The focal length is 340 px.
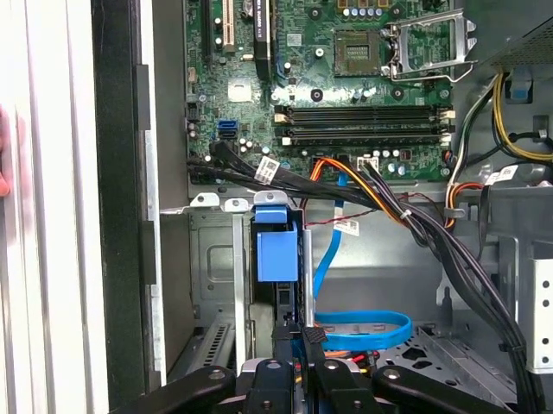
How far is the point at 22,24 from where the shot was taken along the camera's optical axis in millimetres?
335

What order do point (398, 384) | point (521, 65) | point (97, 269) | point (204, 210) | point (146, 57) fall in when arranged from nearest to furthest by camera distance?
point (398, 384)
point (146, 57)
point (204, 210)
point (521, 65)
point (97, 269)

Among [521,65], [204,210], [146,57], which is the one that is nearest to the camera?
[146,57]

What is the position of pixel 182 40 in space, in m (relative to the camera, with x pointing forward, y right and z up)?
(0.314, -0.085, 0.157)

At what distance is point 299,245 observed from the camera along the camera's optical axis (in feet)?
0.618

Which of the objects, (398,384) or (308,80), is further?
(308,80)

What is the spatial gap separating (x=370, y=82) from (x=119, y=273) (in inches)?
10.61

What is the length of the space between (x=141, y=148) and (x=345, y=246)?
230 mm

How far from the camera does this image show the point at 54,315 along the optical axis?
34.4 centimetres

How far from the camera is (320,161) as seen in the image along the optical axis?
0.288m

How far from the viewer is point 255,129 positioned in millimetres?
318

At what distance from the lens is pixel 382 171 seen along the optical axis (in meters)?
0.318

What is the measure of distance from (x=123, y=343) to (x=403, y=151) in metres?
0.269

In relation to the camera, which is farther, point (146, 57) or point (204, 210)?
point (204, 210)

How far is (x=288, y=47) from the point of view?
316mm

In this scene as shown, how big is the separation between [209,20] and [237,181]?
15.8cm

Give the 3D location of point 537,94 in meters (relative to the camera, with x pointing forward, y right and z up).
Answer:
(0.327, 0.254, 0.112)

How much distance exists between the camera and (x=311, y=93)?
0.316m

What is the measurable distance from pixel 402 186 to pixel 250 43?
0.641 feet

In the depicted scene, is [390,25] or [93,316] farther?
[93,316]

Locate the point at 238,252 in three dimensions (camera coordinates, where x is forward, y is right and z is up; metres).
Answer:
(0.183, -0.019, -0.022)

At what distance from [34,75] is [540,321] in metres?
0.453

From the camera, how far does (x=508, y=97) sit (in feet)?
1.072
